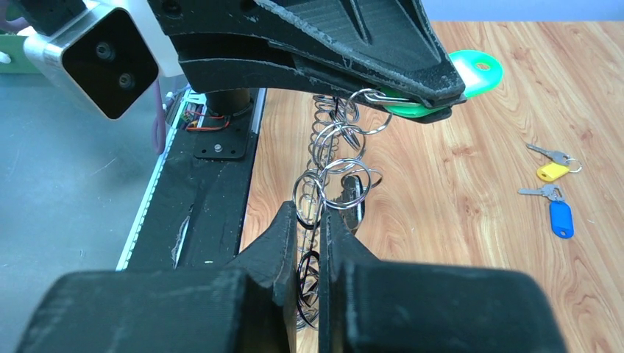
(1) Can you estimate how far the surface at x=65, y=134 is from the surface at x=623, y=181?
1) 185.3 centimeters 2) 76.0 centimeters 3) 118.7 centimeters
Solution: 2) 76.0 centimeters
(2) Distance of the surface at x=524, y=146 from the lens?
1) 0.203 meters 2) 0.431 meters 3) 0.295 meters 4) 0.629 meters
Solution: 2) 0.431 meters
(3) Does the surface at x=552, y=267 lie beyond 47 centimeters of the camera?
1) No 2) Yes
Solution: 1) No
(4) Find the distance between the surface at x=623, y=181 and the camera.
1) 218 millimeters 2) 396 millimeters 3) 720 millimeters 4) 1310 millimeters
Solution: 2) 396 millimeters
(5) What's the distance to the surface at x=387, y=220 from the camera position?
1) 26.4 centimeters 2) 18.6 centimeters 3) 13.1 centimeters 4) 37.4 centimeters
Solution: 4) 37.4 centimeters
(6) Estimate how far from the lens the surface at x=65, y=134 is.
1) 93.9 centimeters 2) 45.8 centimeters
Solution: 2) 45.8 centimeters
